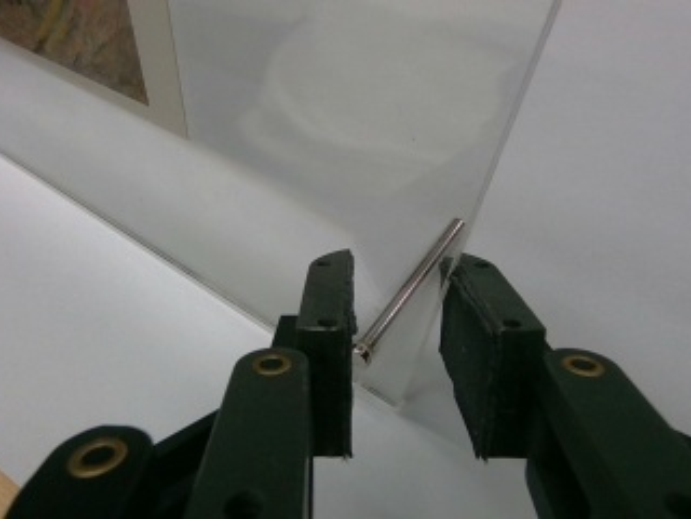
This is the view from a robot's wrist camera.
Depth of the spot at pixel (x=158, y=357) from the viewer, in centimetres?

14.4 cm

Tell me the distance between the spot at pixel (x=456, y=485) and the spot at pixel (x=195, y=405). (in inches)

2.9 in

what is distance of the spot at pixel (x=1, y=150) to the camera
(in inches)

8.0 in

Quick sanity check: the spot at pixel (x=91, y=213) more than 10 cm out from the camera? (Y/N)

Y

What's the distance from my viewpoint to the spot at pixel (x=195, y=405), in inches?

5.3 in

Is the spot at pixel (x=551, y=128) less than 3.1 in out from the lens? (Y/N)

N

